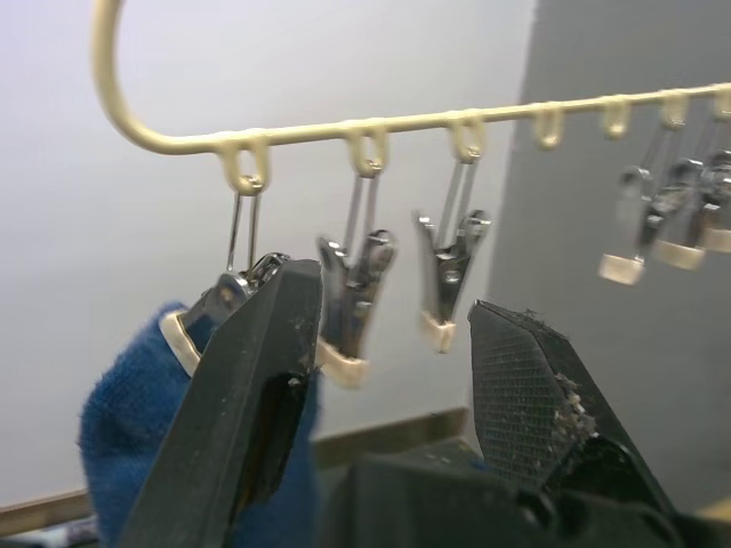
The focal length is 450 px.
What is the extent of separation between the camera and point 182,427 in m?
0.060

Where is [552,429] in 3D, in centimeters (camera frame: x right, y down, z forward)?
(2.9, 2.4, 6.9)

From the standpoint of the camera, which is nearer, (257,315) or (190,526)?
(190,526)

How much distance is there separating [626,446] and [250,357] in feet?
0.183

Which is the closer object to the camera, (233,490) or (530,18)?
(233,490)

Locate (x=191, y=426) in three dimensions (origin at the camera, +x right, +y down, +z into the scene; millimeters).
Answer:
(-24, 21, 60)

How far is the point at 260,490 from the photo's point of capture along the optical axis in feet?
0.209

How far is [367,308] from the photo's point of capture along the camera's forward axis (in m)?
0.213

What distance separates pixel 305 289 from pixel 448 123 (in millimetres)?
179

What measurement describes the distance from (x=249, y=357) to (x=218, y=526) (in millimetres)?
24

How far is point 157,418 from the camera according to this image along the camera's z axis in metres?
0.137

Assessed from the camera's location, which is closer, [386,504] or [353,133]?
[386,504]

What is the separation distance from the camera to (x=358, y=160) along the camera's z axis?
21.3 centimetres

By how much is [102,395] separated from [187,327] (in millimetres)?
34

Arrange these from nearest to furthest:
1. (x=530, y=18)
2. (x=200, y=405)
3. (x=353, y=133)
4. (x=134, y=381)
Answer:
(x=200, y=405), (x=134, y=381), (x=353, y=133), (x=530, y=18)

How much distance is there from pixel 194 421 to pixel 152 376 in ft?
0.293

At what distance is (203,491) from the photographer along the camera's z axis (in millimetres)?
53

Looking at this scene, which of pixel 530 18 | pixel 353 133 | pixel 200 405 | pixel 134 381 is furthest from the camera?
pixel 530 18

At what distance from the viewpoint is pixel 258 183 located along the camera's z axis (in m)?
0.197

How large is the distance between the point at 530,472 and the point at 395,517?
3.8 cm

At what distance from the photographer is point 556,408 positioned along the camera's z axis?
0.069 m

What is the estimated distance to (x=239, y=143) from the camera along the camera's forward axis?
0.187m

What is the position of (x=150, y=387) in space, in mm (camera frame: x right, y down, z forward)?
(-67, 35, 137)
